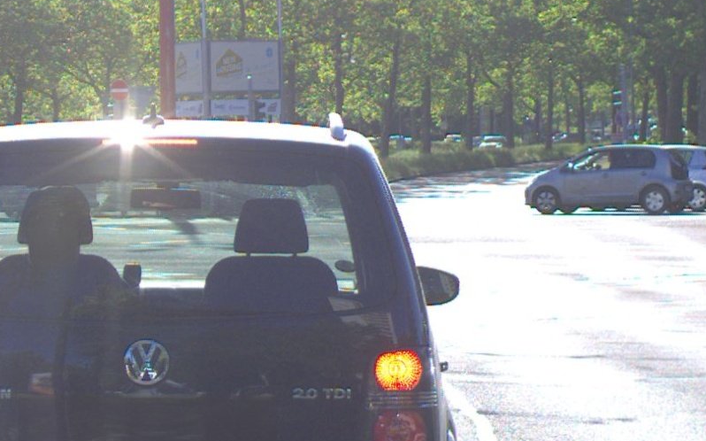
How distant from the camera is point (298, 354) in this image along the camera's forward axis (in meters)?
8.05

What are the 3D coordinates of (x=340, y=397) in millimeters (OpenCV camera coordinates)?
(-34, 465, 8035)

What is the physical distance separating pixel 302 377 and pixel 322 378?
0.06 m

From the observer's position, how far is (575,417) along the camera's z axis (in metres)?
18.0

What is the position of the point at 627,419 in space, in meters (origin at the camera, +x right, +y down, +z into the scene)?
(1.63, 1.17, 18.07)

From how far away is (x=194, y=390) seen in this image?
7979mm

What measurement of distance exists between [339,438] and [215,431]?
33 cm

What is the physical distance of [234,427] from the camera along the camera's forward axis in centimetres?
808

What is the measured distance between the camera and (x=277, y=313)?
8.08 m

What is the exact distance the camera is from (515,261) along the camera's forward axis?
139 ft

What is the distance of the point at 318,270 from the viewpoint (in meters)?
8.02

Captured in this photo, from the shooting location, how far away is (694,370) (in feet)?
72.8

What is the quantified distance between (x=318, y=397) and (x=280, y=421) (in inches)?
7.0

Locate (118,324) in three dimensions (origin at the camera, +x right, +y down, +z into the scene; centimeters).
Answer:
(-75, 33, 973)

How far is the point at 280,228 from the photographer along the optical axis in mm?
8157
